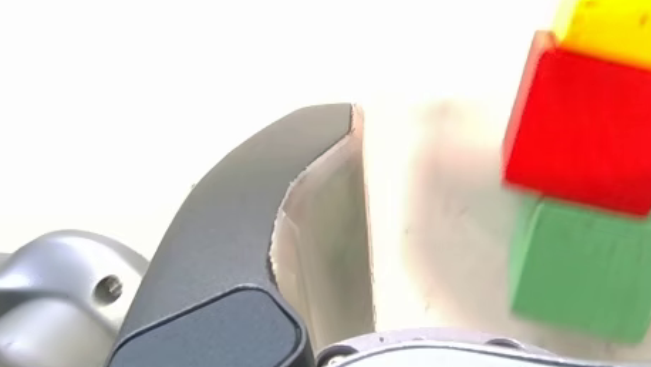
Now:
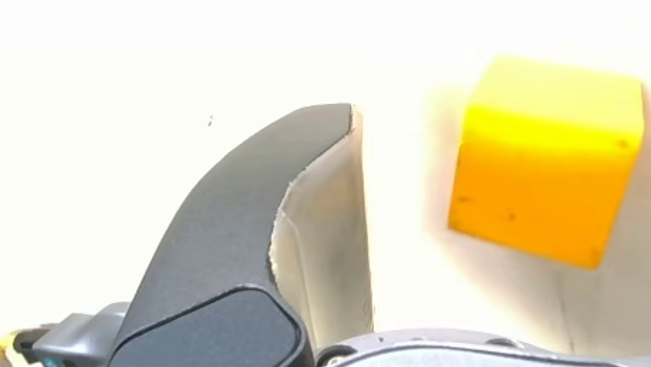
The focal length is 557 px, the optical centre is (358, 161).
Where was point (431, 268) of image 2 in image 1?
[451, 147]
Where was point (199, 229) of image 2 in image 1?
on the gripper
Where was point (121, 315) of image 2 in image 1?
[59, 241]
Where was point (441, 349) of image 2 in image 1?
on the gripper
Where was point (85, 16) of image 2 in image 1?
out of view
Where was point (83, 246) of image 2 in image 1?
[15, 160]
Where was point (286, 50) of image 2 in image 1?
out of view
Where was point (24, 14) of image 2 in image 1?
out of view
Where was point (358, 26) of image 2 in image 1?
out of view
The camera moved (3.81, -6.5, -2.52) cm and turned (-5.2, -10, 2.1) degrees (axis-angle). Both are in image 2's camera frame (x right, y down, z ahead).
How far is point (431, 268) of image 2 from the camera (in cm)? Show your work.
Same point in image 1: (451, 147)
Lens distortion: small
Without the rotation = (451, 147) rotated by (5.2, 10, -2.1) degrees = (555, 89)
Disparity in y = 89 - 268 = -179 px
Pixels from centre = 89 - 161 = -72 px
Depth = (focal length * move down - pixels from centre * move ahead) / disparity = (557 * (-6.5) - (-72) * (-2.52)) / (-179) = (-3620.5 - 181.44) / (-179) = -3801.94 / (-179) = 21.2 cm
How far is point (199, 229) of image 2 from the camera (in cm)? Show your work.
Same point in image 1: it moves with the camera, so can't triangulate
Depth: about 8.4 cm
